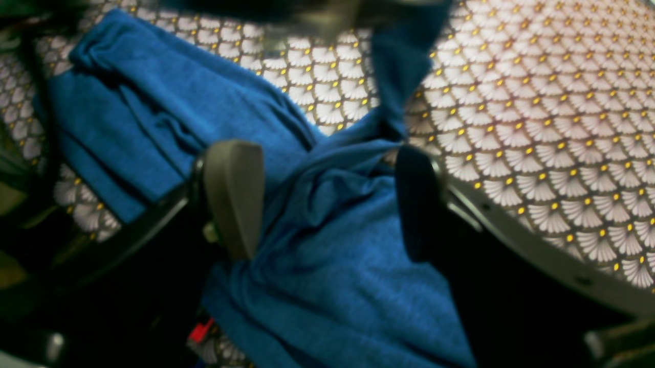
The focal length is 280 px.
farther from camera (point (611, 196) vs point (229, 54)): point (229, 54)
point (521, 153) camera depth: 252 millimeters
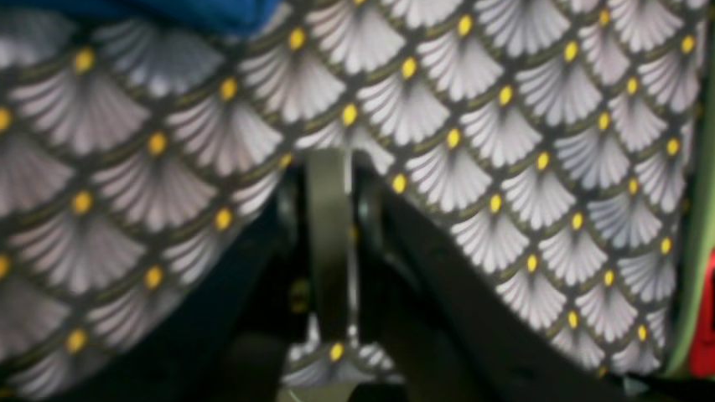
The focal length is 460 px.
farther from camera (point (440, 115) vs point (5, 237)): point (440, 115)
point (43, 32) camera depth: 124 millimeters
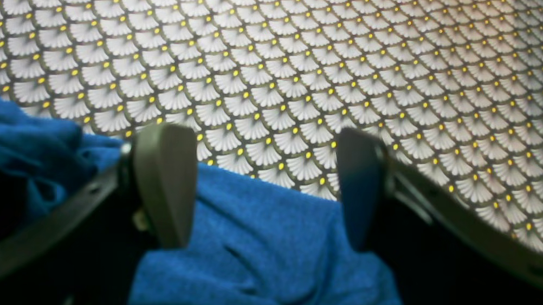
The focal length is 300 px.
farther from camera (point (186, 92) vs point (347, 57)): point (347, 57)
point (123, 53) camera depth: 291 millimeters
